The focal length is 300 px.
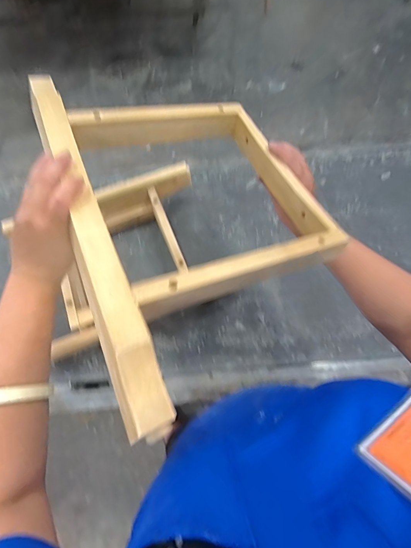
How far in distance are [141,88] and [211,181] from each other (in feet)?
5.18

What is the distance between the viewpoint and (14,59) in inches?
78.59

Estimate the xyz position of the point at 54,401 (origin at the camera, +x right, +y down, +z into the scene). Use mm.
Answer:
(-350, 295, 691)

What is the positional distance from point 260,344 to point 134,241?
435 millimetres

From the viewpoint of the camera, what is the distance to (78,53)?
6.679ft

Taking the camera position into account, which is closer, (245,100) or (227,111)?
(227,111)

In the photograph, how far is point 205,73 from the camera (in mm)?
2095

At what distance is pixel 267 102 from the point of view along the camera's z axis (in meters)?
1.99

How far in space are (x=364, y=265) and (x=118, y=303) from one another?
13.90 inches

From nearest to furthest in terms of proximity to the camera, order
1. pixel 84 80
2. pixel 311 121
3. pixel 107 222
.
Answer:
pixel 107 222
pixel 311 121
pixel 84 80

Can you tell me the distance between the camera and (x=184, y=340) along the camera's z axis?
0.74 meters

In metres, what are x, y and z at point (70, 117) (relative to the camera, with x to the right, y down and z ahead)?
(-0.174, -0.201, 0.381)

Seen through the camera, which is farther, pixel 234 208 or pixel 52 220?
pixel 234 208

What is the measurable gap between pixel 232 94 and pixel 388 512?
7.428 ft

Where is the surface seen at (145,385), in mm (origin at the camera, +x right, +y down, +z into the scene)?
(-47, 88, 238)

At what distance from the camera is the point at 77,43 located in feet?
6.53

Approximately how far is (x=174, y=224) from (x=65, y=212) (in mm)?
559

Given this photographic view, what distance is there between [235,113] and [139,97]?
6.027 feet

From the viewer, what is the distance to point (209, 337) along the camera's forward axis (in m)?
0.74

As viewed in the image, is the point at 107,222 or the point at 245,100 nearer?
the point at 107,222

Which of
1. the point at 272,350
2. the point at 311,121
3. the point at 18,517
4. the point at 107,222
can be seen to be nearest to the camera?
the point at 18,517

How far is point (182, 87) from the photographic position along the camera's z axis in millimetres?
2067

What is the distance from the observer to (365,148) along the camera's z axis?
926 millimetres
